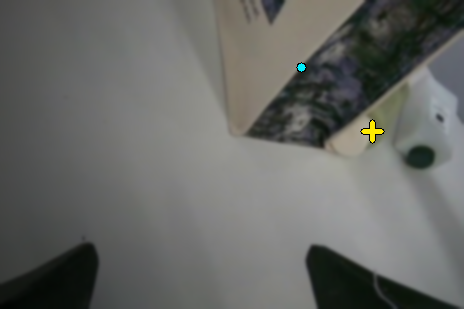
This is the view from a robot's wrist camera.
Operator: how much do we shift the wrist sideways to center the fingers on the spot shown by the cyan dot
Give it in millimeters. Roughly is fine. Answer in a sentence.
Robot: The arm's lateral step to align the jaws with the spot shown by the cyan dot is 89 millimeters to the right.
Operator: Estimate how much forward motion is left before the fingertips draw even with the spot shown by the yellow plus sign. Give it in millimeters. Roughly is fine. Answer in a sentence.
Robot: Only counting the approach direction, the spot shown by the yellow plus sign is forward of the fingertip plane by 296 millimeters.
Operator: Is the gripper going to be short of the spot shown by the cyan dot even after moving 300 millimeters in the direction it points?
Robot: No
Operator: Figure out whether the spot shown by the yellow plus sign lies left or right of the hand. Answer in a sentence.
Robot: To center on the spot shown by the yellow plus sign, the arm must translate right.
